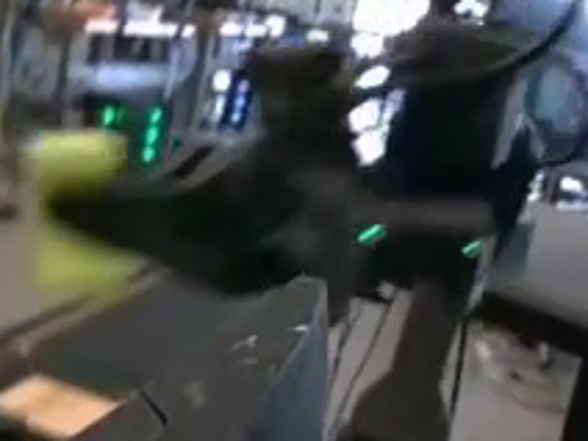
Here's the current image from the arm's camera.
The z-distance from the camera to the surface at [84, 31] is 479 cm.
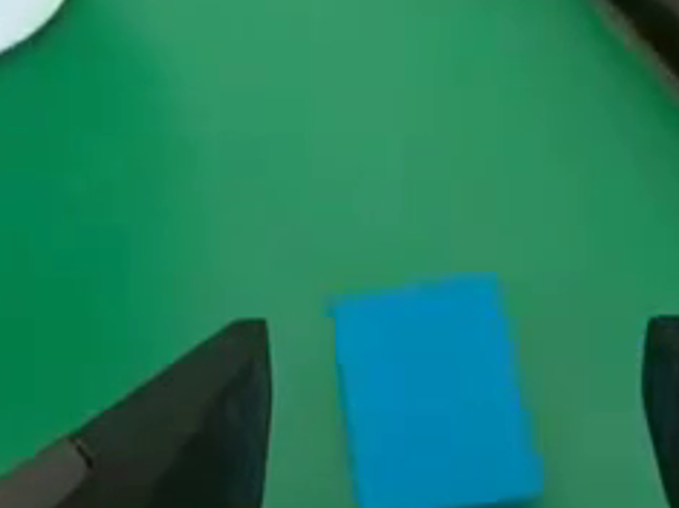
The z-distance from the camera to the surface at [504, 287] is 18 cm.
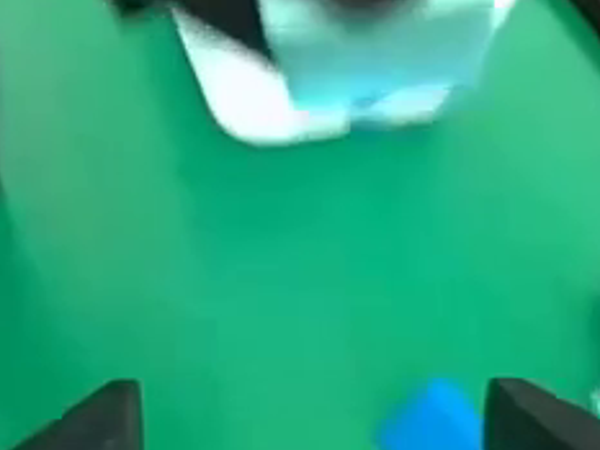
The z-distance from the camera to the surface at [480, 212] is 38 cm.
